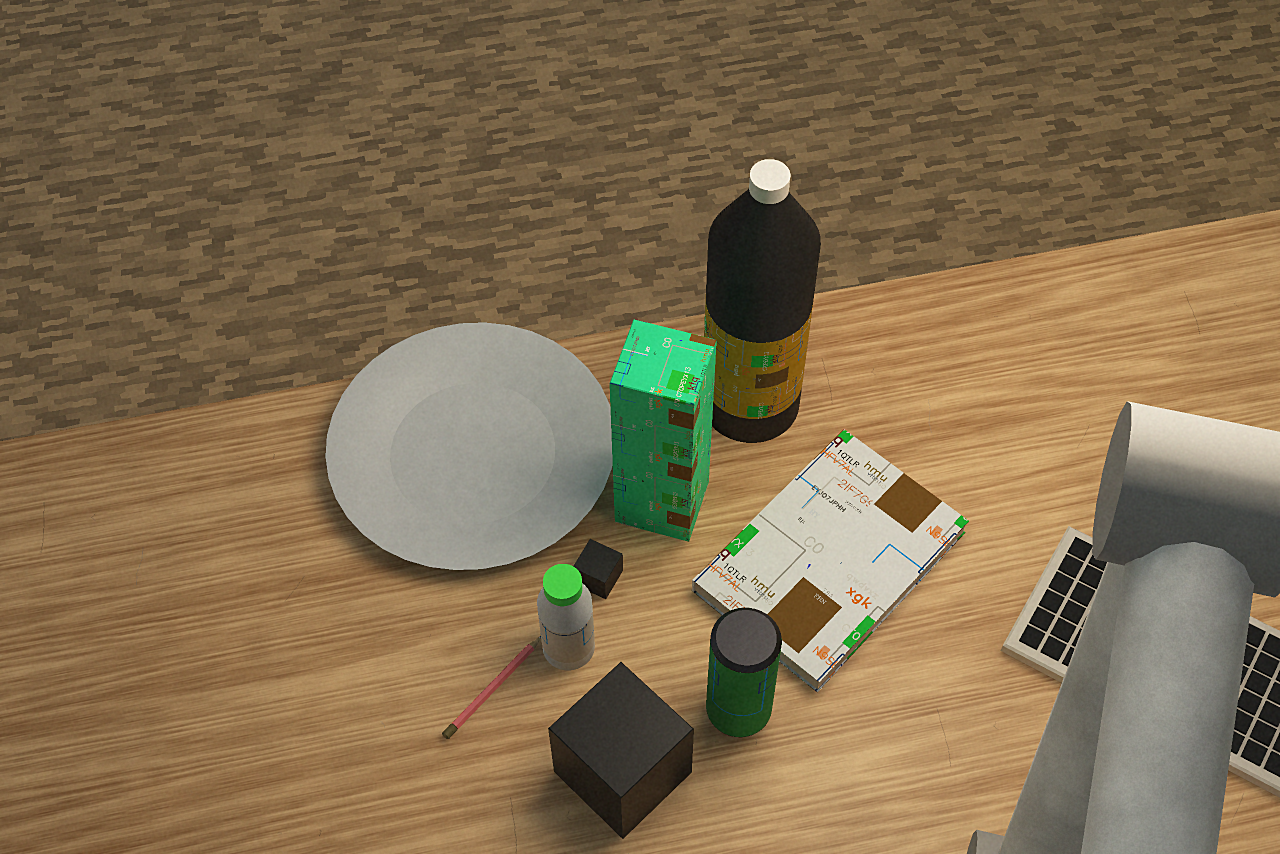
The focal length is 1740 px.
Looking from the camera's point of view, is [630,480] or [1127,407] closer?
[1127,407]

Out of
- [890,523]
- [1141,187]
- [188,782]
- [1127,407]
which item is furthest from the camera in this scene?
[1141,187]

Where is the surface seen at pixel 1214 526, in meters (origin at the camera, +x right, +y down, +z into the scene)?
(0.281, 0.049, 0.853)

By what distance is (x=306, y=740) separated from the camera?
139.1 cm

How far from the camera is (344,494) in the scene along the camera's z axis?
148.6cm

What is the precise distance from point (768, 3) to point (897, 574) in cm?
152.4

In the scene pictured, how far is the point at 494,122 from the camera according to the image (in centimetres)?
261.7

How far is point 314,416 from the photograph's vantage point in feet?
5.093

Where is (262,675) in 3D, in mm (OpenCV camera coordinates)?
(-308, 203, 1420)

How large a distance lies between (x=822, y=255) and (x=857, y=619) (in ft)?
3.731

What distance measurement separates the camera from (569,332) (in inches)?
95.01

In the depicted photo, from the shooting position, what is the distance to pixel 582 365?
5.091 ft

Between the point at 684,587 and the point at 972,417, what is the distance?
0.308m

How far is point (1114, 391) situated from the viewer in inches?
61.45

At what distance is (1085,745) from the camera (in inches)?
39.76

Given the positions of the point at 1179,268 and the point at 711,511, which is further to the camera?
the point at 1179,268

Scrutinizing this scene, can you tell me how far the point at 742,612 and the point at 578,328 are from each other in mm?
1162
